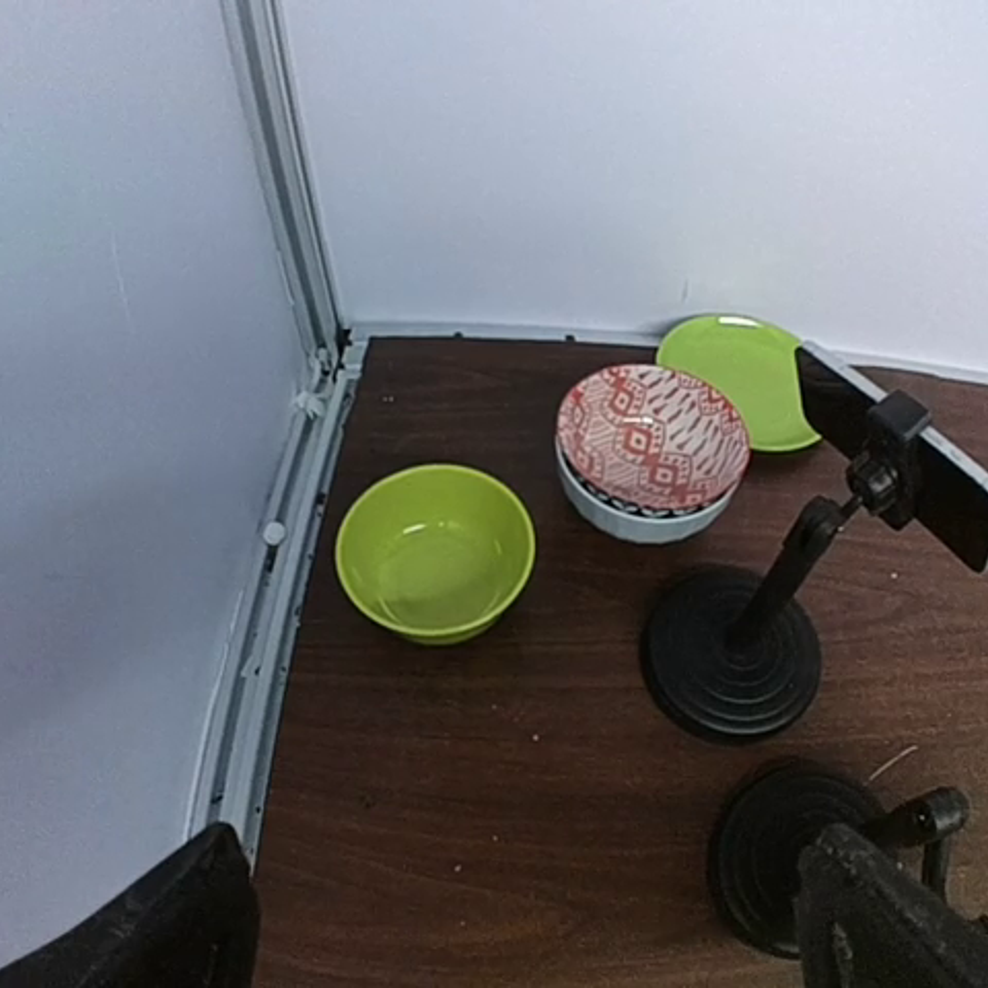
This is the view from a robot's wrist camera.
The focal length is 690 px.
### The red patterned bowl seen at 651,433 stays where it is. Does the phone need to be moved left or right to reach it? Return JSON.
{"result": "left"}

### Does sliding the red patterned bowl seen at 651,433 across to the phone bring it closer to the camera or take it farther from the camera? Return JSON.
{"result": "closer"}

